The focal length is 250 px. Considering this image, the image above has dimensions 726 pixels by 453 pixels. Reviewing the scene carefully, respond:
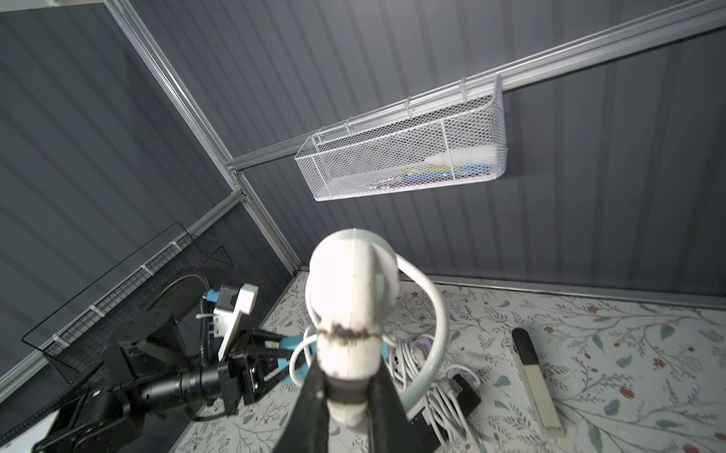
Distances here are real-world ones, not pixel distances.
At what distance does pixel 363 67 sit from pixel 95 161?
2.227 ft

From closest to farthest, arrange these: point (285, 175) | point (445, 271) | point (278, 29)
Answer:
point (278, 29) < point (445, 271) < point (285, 175)

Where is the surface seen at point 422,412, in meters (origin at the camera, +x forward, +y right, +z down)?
(0.461, 0.128, 0.322)

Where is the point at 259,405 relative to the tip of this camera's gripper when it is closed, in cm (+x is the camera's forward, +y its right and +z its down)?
(56.6, -24.1, 39.5)

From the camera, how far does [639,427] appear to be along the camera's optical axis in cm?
37.1

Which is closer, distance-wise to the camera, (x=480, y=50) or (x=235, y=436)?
(x=480, y=50)

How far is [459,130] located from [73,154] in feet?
2.748

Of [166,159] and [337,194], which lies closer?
[337,194]

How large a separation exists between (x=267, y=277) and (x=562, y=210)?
0.926 m

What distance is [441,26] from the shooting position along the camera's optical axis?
40.2cm

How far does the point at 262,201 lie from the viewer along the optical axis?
3.097 ft

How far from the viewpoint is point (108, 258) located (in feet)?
2.077

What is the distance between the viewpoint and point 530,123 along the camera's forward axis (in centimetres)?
42.7

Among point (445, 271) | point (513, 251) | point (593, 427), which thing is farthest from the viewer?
point (445, 271)

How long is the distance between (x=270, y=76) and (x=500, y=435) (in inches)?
31.94

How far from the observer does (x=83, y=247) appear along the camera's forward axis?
59.9 cm

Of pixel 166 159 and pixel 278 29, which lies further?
pixel 166 159

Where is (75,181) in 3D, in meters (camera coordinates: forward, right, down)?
(0.593, -0.646, -0.089)

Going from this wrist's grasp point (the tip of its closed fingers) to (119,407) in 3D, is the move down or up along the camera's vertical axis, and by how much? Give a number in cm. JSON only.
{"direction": "down", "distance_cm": 15.7}

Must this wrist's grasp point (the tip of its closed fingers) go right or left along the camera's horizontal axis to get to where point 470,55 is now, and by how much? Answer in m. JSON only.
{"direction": "right", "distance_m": 0.190}

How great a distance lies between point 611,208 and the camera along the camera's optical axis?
1.470ft

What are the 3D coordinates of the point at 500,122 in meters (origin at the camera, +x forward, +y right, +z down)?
(0.385, 0.225, -0.141)

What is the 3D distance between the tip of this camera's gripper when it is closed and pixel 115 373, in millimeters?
360

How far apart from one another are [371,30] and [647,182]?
507 mm

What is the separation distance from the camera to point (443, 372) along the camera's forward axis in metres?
0.537

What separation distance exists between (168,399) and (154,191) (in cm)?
59.2

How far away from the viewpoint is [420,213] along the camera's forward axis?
64.6 cm
